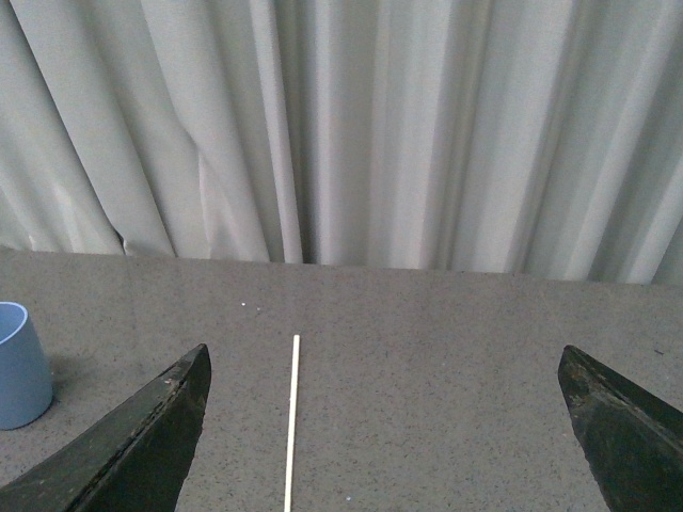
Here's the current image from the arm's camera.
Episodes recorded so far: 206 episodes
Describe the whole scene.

A blue cup and a thin, pale stick are on a flat, speckled grey-brown surface. A light grey curtain hangs across the background. Two dark gripper fingers reach in from the lower left and lower right.

If I drew a straight line from the chopstick at x=290, y=424 to the spot at pixel x=89, y=417, how long would it be? Measure in centimeters.

The vector from the chopstick at x=290, y=424 to the spot at pixel x=89, y=417 has a length of 20.3 centimeters.

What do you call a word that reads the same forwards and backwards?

It is called a palindrome.

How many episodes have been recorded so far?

206 episodes have been recorded so far.

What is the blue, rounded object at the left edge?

It is a blue cup.

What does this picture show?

It shows a gripper's view of a grey-brown surface with a cup and a thin stick on it, in front of a pale curtain.

